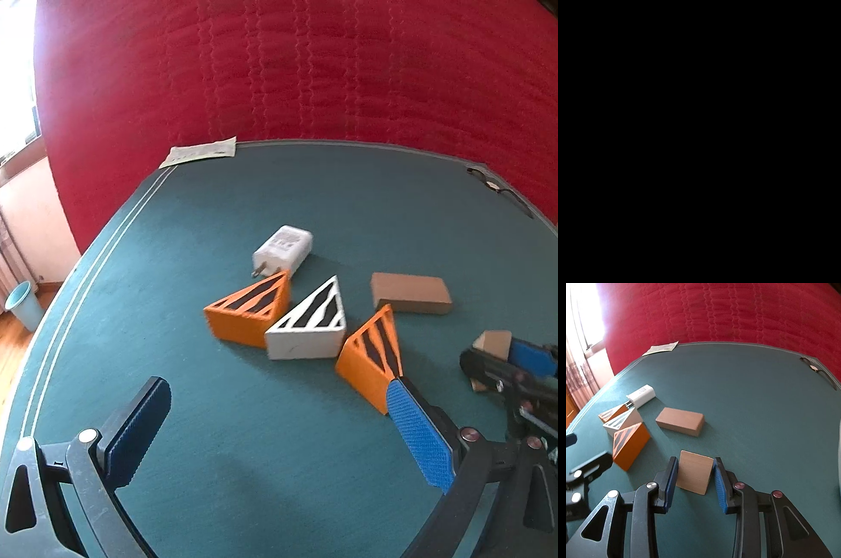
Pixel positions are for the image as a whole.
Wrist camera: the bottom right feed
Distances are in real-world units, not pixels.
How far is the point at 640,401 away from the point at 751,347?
0.410 metres

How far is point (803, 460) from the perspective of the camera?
11.4 centimetres

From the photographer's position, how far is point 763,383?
0.739 ft

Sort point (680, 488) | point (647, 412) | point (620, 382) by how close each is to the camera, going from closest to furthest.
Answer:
point (680, 488) < point (647, 412) < point (620, 382)

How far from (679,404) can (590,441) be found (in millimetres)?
177

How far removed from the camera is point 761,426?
0.155m

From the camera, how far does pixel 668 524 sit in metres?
0.087

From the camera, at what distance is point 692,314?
1.368 ft

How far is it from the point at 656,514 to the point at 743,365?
32.0 cm

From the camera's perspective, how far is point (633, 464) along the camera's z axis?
13.4 centimetres

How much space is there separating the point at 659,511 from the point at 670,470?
3.5 centimetres

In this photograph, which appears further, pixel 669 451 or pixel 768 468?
pixel 669 451

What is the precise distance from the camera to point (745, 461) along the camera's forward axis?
0.414 feet

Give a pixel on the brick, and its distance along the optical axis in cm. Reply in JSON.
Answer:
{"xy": [680, 423], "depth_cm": 15.4}

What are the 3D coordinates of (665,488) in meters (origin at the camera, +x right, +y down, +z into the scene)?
(-0.023, 0.042, 0.070)

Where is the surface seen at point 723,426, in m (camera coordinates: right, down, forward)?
(0.024, 0.007, 0.162)

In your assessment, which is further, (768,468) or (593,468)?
(768,468)

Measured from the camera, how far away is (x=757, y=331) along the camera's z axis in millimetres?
402

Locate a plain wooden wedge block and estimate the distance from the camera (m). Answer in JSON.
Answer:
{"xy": [694, 474], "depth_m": 0.105}
